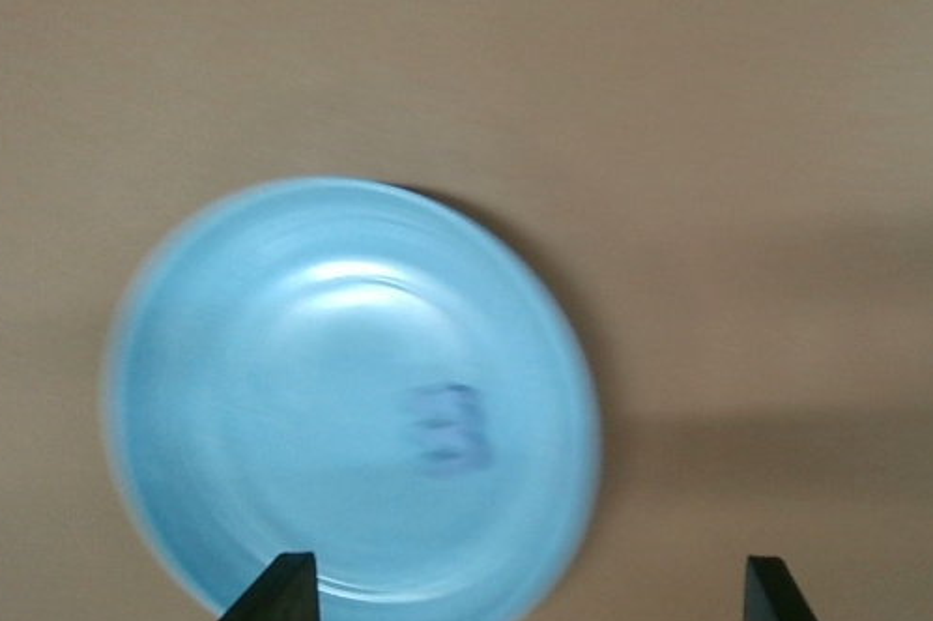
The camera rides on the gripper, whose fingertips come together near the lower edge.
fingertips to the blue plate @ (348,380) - left: 0.08 m, up: 0.03 m, forward: 0.14 m
